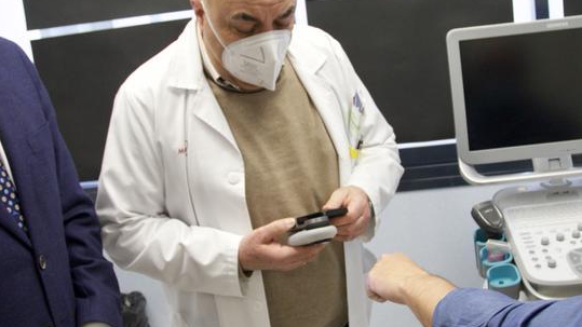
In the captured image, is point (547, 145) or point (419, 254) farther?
point (419, 254)

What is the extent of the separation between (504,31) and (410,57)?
55cm

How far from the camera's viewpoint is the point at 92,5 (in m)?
2.37

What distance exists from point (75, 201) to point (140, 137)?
0.57 ft

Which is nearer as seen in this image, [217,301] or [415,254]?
[217,301]

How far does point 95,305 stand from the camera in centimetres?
128

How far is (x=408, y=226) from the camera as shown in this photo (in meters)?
2.31

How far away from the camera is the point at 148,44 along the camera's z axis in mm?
2367

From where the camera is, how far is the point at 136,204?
4.72 ft

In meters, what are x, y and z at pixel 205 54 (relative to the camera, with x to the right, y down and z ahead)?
(-0.17, -0.22, 1.46)

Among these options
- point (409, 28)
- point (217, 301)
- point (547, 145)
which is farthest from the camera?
point (409, 28)

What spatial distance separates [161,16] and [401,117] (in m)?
0.85

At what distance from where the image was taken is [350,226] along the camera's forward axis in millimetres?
1386

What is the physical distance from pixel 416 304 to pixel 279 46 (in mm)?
595

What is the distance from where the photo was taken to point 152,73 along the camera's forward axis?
1461mm

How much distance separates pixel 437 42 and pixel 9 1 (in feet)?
4.73

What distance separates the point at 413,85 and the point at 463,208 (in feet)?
1.44

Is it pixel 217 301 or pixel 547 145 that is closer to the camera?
pixel 217 301

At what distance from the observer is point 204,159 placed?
1.40m

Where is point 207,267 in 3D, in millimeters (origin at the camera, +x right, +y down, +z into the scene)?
(-153, 194, 1327)

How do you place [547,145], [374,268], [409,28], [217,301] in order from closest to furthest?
1. [374,268]
2. [217,301]
3. [547,145]
4. [409,28]

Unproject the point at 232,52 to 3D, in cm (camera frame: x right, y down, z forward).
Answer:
(-11, -21, 136)

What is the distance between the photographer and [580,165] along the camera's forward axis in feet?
7.38
